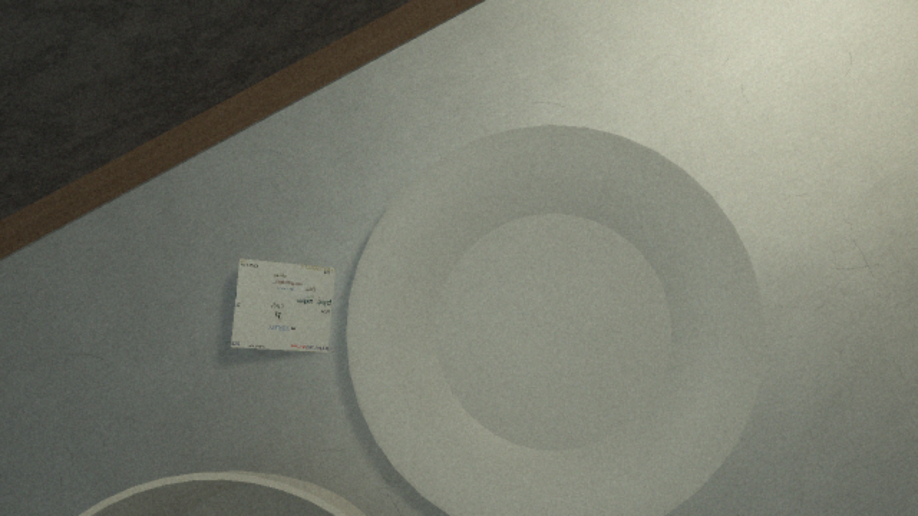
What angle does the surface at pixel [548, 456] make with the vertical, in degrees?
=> 74°.
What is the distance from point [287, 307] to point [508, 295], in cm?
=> 14cm.
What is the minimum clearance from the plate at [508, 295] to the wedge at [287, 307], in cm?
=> 2cm.
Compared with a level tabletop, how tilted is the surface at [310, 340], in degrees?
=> 24°.
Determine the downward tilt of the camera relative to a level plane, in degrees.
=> 86°.
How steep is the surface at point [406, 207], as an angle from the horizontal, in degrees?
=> 10°.
